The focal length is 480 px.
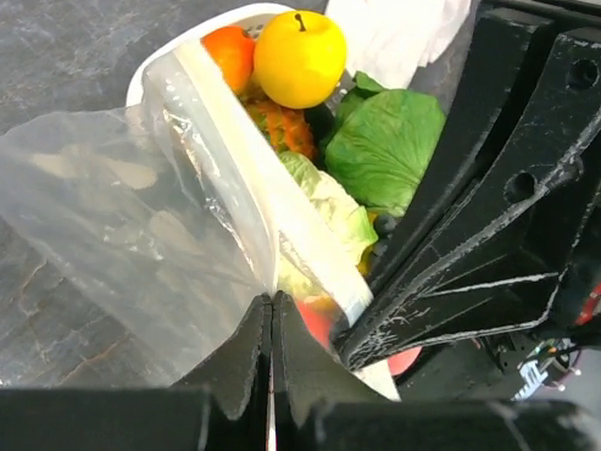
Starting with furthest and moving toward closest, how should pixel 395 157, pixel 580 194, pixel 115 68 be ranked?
1. pixel 115 68
2. pixel 395 157
3. pixel 580 194

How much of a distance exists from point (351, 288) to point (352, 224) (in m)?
0.231

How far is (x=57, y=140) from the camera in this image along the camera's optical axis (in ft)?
1.403

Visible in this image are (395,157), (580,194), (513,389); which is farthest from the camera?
(513,389)

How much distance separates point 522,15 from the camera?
147 mm

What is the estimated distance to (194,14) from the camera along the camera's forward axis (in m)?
0.531

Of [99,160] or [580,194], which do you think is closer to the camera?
[580,194]

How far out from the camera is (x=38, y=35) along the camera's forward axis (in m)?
0.448

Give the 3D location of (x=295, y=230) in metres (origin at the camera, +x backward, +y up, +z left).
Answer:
(-0.157, -0.002, 0.002)

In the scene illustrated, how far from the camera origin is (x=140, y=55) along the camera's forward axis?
492mm

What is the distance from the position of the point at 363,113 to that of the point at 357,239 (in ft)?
0.346

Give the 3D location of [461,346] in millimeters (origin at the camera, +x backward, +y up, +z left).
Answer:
(-604, -153, -202)

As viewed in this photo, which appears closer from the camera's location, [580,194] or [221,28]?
[580,194]

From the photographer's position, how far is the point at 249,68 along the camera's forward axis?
0.416m

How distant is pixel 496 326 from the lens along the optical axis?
174 mm

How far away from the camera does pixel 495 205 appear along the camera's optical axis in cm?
14.6

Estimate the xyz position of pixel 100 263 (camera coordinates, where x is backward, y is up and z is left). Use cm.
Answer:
(-40.9, -3.4, 17.5)

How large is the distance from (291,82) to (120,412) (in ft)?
1.252

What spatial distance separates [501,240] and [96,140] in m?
0.380

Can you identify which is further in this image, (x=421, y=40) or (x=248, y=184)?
(x=421, y=40)

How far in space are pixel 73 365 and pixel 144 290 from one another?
0.092 meters

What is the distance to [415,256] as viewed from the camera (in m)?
0.156
